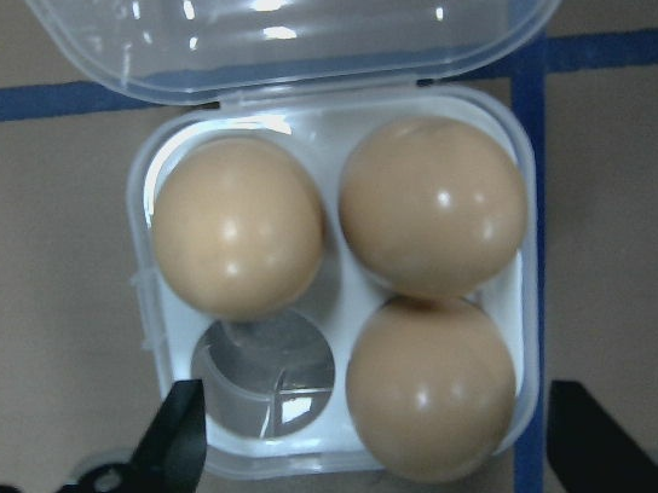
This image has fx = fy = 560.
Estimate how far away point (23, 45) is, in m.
0.171
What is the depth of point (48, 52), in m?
0.171
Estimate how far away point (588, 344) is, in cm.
18.5
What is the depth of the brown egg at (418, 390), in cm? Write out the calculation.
Actual size ≈ 4.0 cm
Endpoints: (347, 390), (514, 390)
Apparent size = 514 − 347 = 167 px
Depth = focal length × actual size / apparent size = 560 × 4.0 / 167 = 13.4 cm
